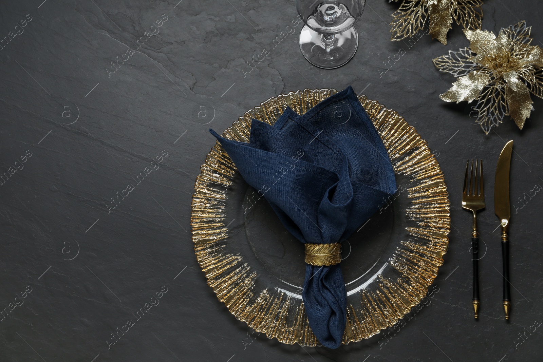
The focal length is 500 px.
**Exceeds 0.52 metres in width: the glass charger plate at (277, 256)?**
no

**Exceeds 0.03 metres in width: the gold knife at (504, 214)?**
no

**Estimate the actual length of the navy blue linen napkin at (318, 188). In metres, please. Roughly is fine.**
close to 0.29 metres

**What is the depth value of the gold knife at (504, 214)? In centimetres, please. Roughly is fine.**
The gold knife at (504, 214) sits about 65 centimetres away.

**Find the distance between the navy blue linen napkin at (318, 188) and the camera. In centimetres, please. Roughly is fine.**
Somewhere near 61 centimetres.

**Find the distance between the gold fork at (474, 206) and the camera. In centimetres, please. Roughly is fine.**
Around 65 centimetres.

